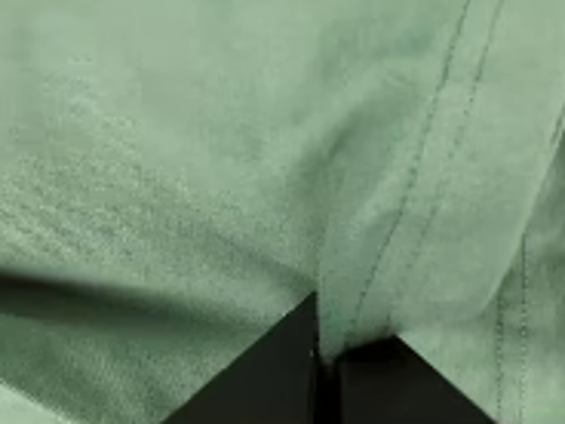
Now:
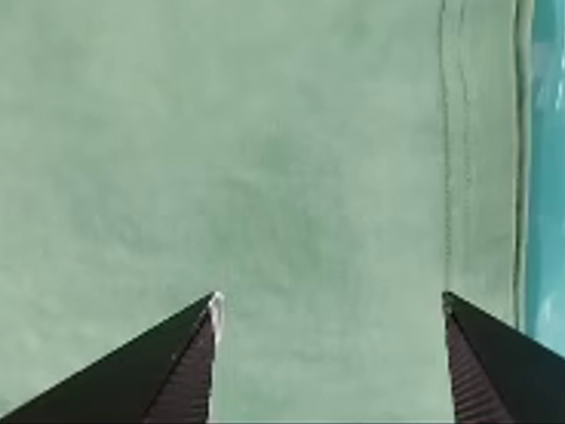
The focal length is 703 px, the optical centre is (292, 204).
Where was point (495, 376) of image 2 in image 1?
on the gripper
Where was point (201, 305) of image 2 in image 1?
on the gripper
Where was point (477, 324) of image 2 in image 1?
on the gripper
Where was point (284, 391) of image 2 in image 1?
out of view
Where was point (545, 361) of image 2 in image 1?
on the gripper
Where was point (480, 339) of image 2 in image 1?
on the gripper
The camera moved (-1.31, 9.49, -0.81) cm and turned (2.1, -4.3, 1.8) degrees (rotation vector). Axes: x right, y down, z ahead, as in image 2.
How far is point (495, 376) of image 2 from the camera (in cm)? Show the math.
Same point in image 1: it moves with the camera, so can't triangulate
Depth ~ 13.0 cm
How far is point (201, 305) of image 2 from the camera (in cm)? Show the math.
Same point in image 1: it moves with the camera, so can't triangulate
Depth ~ 15.9 cm
